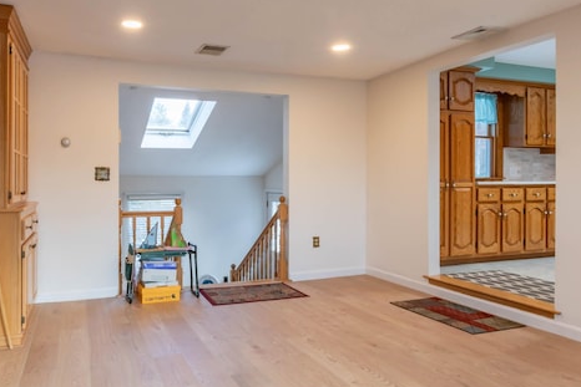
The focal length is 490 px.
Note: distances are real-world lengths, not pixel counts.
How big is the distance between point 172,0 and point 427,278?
11.0 ft

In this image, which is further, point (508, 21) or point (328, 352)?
point (508, 21)

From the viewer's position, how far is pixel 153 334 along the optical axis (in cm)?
337

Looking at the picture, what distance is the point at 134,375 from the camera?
8.68ft

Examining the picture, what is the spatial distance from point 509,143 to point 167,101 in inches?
180

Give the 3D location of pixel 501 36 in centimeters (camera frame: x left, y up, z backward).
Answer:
(-164, 123, -393)

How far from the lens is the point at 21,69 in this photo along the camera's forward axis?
3.69 metres

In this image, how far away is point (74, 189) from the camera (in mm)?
4286

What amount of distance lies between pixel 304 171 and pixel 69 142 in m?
2.39

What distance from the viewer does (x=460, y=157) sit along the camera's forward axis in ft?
17.6

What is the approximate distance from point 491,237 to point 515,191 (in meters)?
0.61

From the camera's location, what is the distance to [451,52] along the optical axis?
443 centimetres

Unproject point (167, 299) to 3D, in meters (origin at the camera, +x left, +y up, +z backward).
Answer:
(1.11, -0.96, -4.31)

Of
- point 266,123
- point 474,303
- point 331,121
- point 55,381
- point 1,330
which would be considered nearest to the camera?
point 55,381

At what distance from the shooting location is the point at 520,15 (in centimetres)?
354

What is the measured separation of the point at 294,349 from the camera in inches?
123

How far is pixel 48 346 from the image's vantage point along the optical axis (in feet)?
10.0

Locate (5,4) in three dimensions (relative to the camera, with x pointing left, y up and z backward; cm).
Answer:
(185, 123, -307)

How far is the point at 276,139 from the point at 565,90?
464 centimetres

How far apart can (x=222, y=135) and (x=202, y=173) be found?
1525 millimetres

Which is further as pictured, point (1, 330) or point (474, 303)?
point (474, 303)

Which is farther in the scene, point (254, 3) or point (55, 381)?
point (254, 3)

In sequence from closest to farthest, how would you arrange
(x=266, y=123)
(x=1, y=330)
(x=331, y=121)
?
(x=1, y=330) < (x=331, y=121) < (x=266, y=123)
